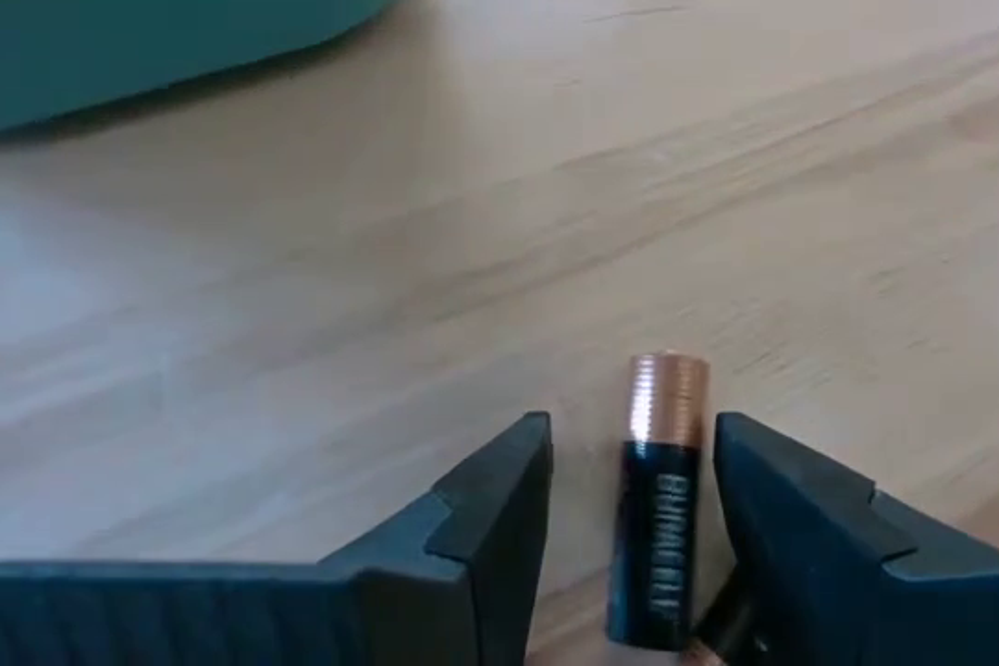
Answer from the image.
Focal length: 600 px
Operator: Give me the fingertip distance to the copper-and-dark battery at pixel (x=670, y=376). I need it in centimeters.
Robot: 1.3 centimeters
